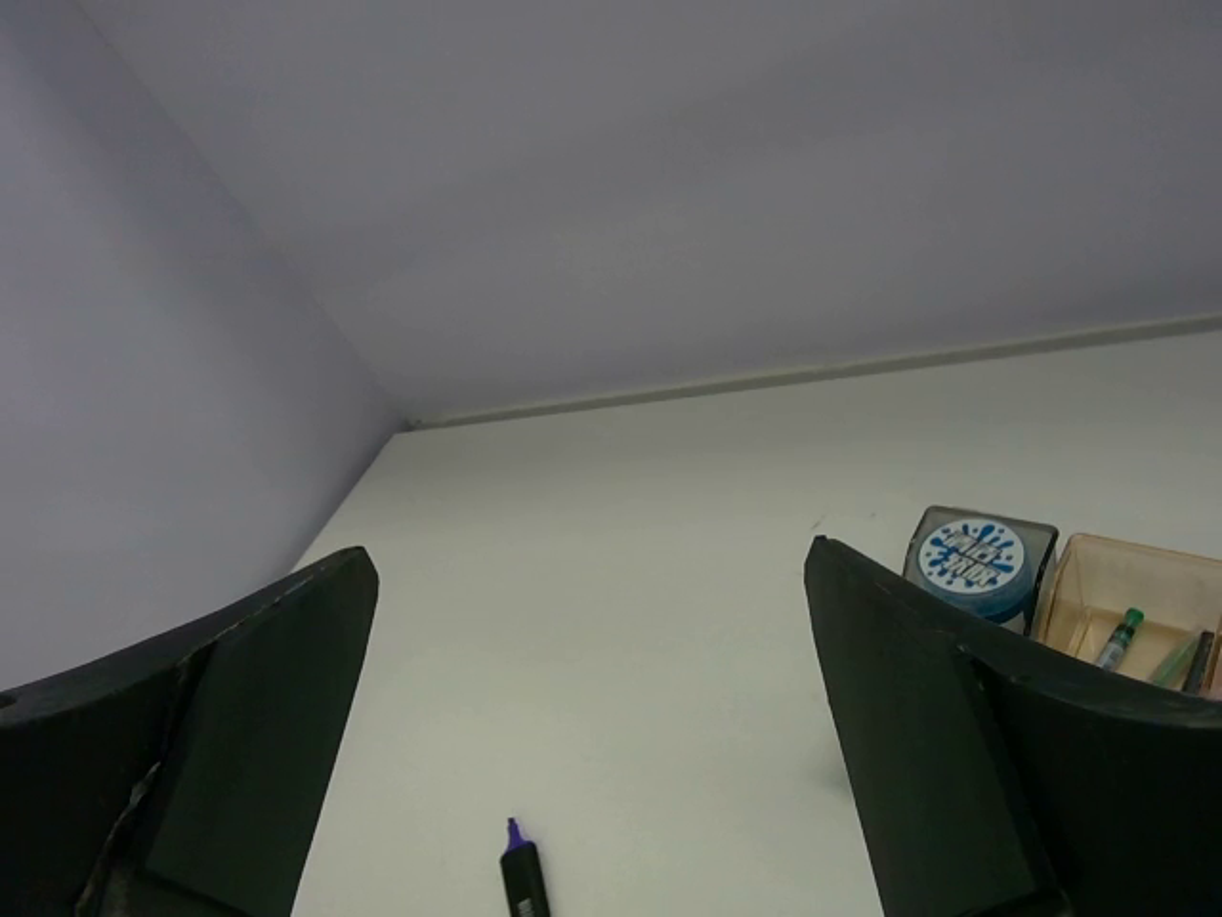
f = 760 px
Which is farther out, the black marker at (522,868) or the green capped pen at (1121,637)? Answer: black marker
